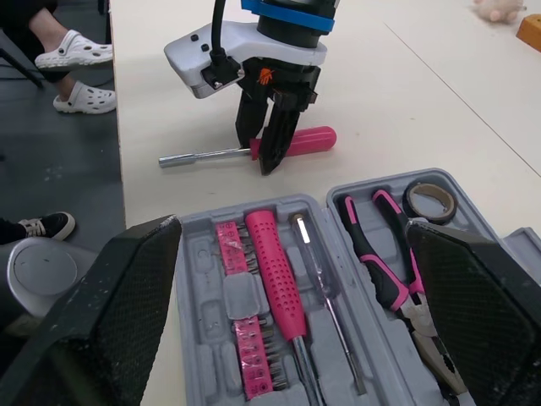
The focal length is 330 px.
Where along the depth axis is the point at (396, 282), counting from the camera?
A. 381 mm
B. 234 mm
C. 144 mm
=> B. 234 mm
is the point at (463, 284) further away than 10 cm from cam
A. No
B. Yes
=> A. No
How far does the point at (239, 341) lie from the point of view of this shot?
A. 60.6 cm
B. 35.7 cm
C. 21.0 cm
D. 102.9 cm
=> C. 21.0 cm
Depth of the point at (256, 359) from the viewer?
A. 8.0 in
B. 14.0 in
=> A. 8.0 in
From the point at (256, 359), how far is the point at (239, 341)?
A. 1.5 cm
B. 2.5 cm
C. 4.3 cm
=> A. 1.5 cm
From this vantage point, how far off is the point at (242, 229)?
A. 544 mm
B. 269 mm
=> B. 269 mm
